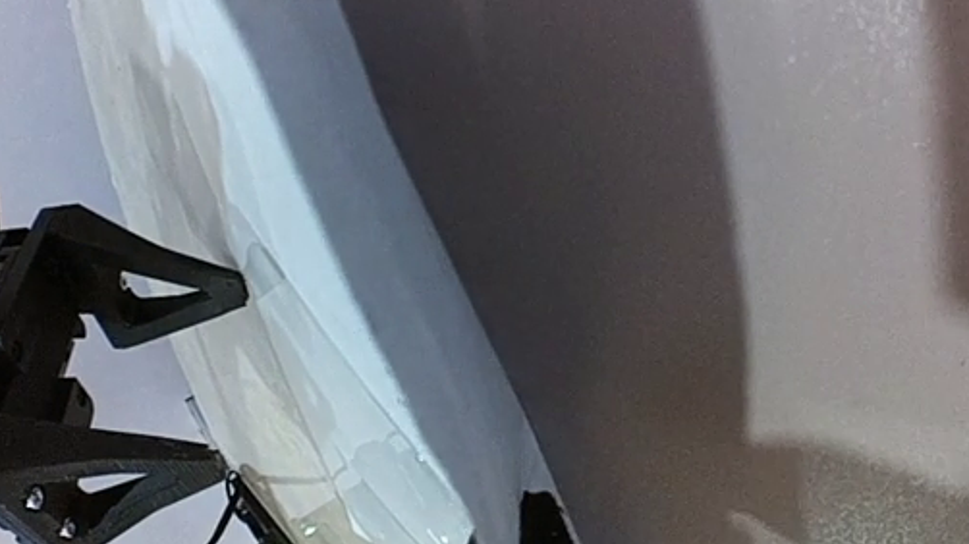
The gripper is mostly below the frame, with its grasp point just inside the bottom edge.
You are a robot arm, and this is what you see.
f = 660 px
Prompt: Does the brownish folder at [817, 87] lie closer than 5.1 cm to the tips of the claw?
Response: no

